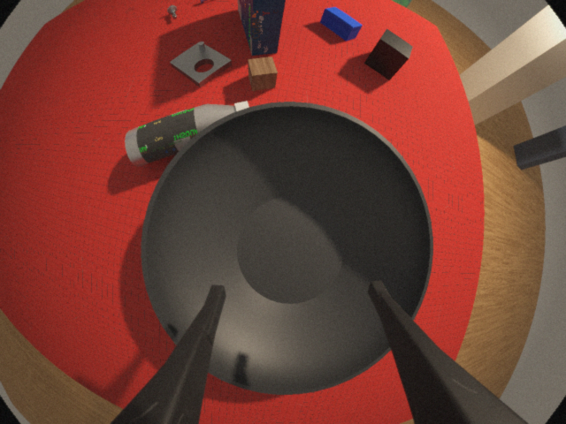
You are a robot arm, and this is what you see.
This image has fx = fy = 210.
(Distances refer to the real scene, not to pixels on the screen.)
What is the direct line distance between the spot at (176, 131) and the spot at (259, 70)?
4.7 inches

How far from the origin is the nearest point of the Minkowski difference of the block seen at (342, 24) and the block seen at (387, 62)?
1.5 inches

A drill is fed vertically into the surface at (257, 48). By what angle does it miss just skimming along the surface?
0 degrees

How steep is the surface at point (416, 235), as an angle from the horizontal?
66 degrees

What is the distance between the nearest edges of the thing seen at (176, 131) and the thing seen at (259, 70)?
1.4 inches

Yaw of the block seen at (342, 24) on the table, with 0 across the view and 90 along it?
49 degrees

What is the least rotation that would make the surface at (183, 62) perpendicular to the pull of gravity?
0 degrees

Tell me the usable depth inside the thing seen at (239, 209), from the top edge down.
2.6 inches

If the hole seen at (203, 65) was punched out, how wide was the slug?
1.1 inches

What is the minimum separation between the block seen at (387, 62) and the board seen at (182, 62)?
8.1 inches

